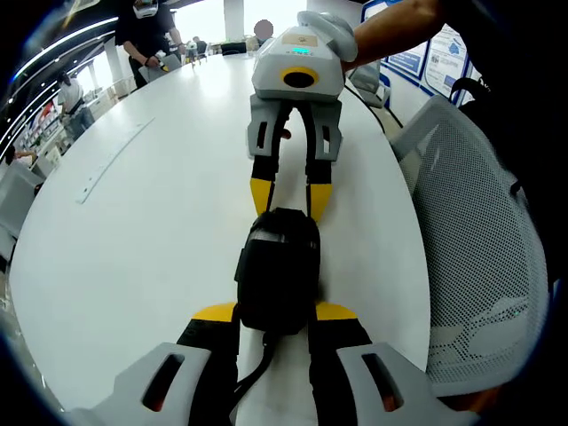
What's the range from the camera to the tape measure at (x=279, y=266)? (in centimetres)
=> I'd estimate 8.9 centimetres.
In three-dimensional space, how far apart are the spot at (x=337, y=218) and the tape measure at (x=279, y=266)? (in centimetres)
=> Roughly 14.6 centimetres.
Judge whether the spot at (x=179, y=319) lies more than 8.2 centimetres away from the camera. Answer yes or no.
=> yes
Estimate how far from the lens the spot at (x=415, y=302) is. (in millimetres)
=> The camera is 158 millimetres from the spot at (x=415, y=302).
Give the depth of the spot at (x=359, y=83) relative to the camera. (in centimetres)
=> About 146.3 centimetres from the camera.
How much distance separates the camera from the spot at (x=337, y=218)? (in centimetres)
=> 21.7 centimetres, roughly.
